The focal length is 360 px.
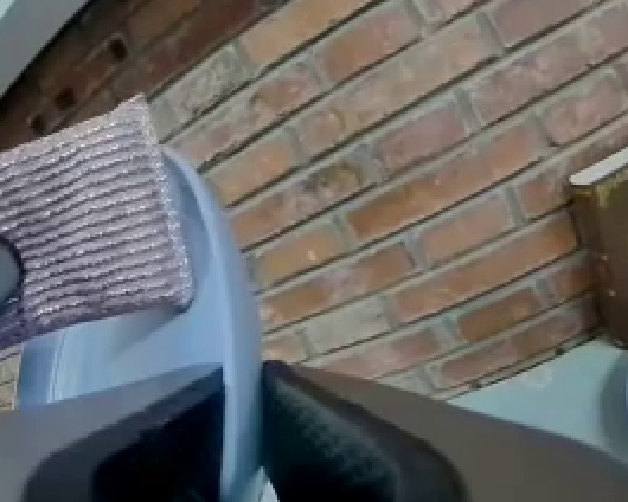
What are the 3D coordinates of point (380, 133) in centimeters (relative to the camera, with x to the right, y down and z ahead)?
(7.3, -12.2, 36.5)

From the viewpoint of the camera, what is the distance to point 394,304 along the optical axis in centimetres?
43.4

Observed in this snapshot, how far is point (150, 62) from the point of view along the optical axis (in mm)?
364

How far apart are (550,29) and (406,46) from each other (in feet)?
0.52

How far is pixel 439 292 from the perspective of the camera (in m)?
0.42

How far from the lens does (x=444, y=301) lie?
0.42m

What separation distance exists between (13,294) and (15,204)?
0.04 meters

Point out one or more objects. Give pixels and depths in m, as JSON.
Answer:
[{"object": "scrubber", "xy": [62, 221], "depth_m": 0.118}]

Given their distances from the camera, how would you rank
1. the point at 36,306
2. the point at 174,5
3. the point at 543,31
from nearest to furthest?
the point at 36,306 < the point at 543,31 < the point at 174,5

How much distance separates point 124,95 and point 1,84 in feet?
0.61

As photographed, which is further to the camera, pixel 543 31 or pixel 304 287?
pixel 304 287

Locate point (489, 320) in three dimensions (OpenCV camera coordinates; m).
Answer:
(0.209, 0.087, 0.423)

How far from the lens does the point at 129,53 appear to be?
1.187ft

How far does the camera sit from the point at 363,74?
0.34 m

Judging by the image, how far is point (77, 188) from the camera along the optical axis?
0.390 ft

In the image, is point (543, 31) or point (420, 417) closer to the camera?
point (420, 417)

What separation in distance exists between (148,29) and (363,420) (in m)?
0.45

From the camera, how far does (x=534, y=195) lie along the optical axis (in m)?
0.36
